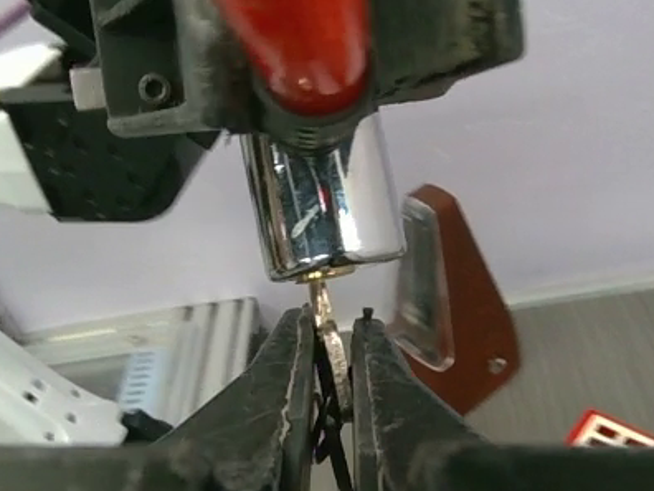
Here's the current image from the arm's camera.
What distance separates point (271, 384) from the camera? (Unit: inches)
In camera coordinates, point (271, 384) has a depth of 4.0 in.
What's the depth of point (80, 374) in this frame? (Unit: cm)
Relative to the camera, point (80, 374) sits at a depth of 77.7 cm.
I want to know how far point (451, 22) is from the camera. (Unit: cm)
From the lens, point (451, 22) is about 8.9 cm away.
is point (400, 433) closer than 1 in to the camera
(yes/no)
no
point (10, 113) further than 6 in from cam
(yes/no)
yes
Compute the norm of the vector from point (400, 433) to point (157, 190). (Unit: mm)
The direct distance between point (400, 433) and point (157, 190) works out to 218 mm.
